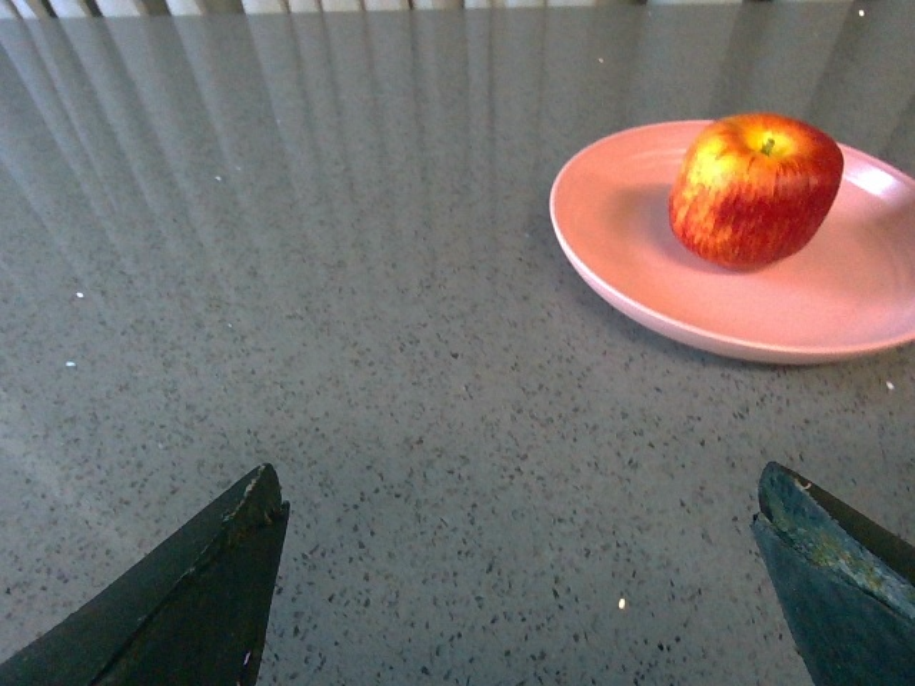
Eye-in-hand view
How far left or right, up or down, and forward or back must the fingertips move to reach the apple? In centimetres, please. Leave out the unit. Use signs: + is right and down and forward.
(12.0, -0.8, 17.0)

